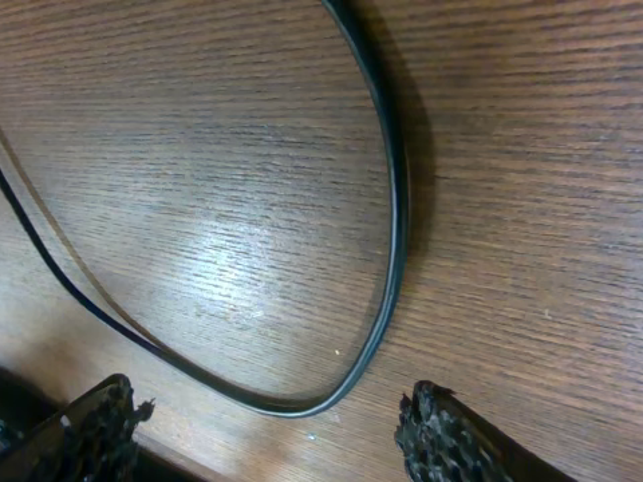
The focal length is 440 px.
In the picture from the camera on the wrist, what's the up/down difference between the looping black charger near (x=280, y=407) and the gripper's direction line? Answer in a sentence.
It's 6.6 centimeters down.
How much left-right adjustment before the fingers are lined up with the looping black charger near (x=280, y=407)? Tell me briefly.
Estimate: 0.2 centimeters right.
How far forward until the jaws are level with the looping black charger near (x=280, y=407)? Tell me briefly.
6.2 centimeters or so.
